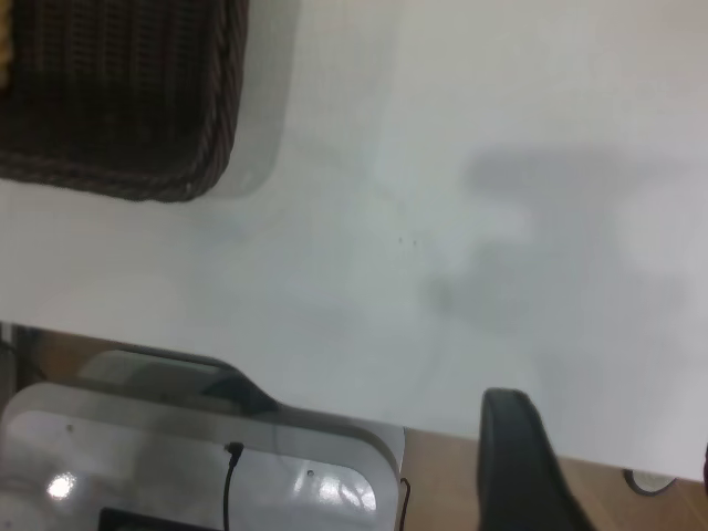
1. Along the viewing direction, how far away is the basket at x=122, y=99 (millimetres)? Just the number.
444
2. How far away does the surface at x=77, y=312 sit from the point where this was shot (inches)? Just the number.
19
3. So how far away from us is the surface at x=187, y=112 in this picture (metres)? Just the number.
0.44
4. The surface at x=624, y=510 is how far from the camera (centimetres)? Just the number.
114
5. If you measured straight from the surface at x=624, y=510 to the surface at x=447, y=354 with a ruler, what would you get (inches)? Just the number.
34
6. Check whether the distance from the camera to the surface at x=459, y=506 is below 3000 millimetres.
yep
